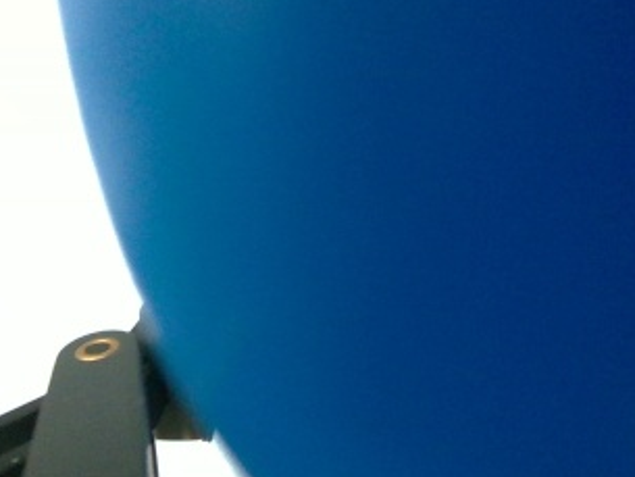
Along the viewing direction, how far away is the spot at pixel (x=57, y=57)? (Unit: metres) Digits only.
0.272
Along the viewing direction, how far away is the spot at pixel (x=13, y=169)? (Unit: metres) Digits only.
0.219
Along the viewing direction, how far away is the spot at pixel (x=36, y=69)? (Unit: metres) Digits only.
0.266
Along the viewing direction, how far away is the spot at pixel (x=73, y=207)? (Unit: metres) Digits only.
0.205
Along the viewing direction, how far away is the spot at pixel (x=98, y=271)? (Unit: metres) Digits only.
0.185
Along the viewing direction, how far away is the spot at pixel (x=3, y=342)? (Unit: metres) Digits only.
0.168
